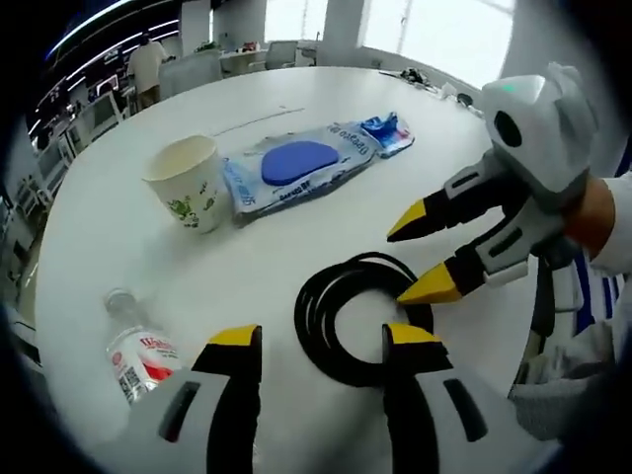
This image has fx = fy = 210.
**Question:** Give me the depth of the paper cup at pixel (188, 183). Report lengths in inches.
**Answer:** It's about 5.3 inches away.

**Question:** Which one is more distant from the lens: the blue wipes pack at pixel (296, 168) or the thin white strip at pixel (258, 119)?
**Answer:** The thin white strip is deeper.

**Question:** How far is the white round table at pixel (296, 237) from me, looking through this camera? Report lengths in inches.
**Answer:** Close to 7.8 inches.

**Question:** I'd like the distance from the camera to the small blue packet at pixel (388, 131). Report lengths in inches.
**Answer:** Around 13.7 inches.

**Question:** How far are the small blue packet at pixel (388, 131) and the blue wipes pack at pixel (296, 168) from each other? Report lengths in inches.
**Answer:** ~8.7 inches

